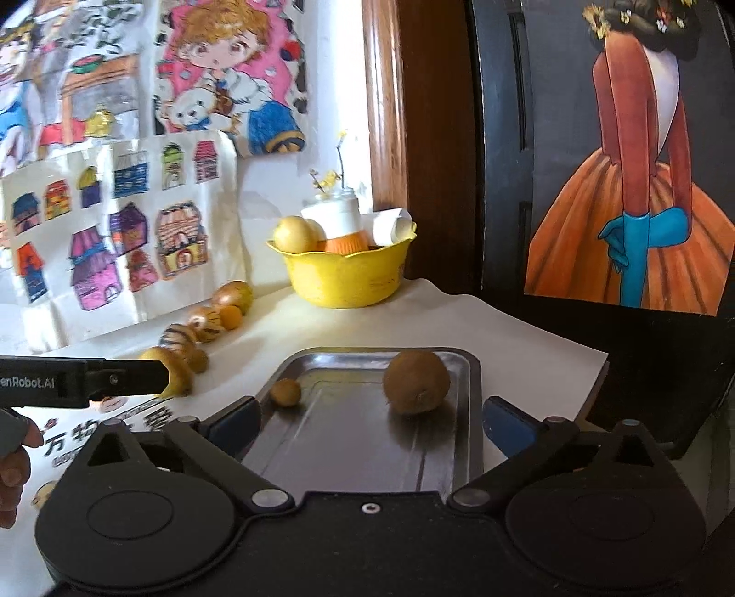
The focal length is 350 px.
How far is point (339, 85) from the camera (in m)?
0.502
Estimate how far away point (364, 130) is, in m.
0.521
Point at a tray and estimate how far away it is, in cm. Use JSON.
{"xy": [343, 440], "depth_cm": 26.5}
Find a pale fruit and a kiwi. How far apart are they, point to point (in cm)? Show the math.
Pale fruit: pixel (292, 235), depth ≈ 41.5 cm
Kiwi: pixel (417, 380), depth ≈ 26.1 cm
Offset in the image plane ≈ 20.2 cm
Depth offset = 41.5 - 26.1 = 15.4 cm
Distance = sqrt(offset in the image plane^2 + depth offset^2) = sqrt(20.2^2 + 15.4^2) = 25.4 cm
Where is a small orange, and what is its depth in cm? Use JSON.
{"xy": [230, 316], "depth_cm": 45.1}
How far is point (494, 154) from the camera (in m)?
0.600
